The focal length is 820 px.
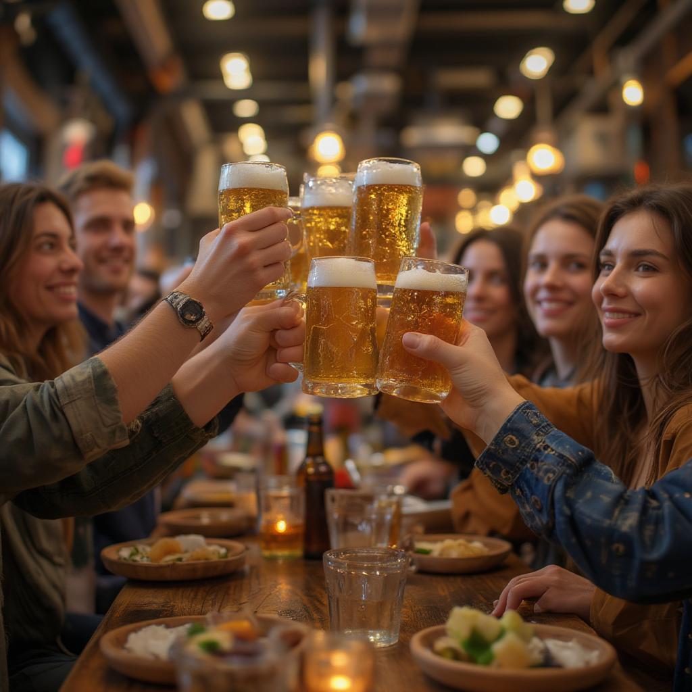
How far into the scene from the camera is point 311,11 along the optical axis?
817 cm

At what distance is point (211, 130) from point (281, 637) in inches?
491

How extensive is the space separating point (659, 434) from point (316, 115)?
958 cm

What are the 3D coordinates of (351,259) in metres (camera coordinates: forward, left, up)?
(1.43, -0.01, 0.15)

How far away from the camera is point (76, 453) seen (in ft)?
4.32

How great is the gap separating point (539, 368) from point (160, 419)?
74.2 inches

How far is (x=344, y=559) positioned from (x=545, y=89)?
948 cm

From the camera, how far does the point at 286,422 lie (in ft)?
18.8

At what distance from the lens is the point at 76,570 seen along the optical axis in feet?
7.88

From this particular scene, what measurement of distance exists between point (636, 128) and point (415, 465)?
5.97 meters

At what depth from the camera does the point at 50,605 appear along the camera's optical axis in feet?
6.10

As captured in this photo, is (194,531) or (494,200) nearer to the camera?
(194,531)

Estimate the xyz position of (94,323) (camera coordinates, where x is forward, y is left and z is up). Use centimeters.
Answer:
(325, 99, 9)

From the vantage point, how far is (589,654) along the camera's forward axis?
110 cm

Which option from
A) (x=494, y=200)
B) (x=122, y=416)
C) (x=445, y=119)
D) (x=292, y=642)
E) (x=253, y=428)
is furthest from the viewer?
(x=494, y=200)

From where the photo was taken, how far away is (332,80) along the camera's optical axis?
812cm

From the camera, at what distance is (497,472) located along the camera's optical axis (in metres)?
1.32

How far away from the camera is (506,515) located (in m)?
2.30

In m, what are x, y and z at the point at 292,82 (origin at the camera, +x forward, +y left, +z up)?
(10.40, 0.68, 3.33)

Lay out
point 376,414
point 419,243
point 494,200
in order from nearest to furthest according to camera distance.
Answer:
point 419,243 < point 376,414 < point 494,200

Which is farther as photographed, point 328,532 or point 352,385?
point 328,532

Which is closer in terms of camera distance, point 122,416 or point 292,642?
point 292,642

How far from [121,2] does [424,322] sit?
6590 mm
